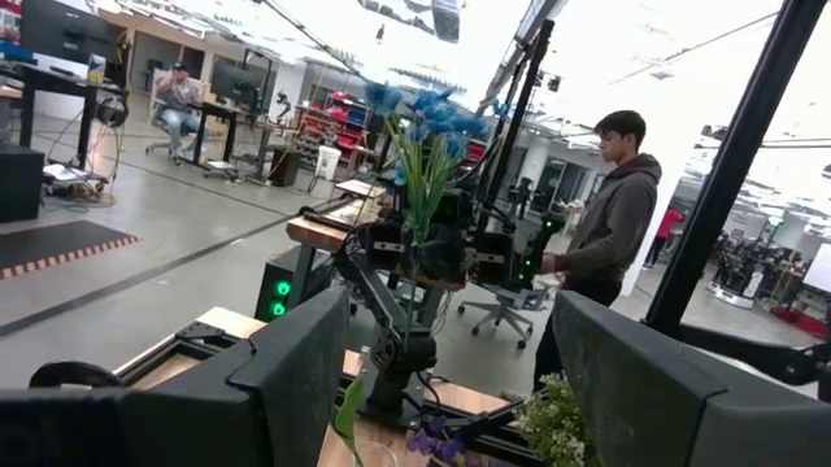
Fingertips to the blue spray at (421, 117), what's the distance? roughly 433 mm
